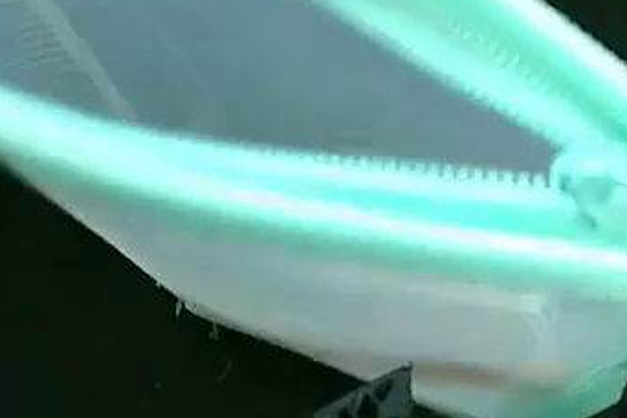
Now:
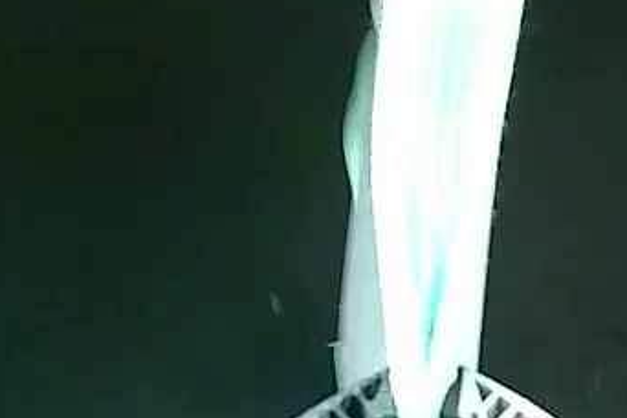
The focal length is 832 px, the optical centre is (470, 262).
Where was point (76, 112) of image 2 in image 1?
out of view
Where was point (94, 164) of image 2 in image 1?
out of view
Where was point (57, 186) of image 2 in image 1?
out of view
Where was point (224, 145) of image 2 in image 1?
out of view
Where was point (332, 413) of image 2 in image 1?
on the gripper
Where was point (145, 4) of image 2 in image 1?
out of view
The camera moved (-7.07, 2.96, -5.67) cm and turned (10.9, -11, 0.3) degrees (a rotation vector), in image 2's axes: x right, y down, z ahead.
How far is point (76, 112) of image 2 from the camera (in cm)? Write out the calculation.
In image 1: out of view, so can't triangulate
Depth: about 35.6 cm
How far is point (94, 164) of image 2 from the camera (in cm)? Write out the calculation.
In image 1: out of view, so can't triangulate
Depth: about 34.8 cm
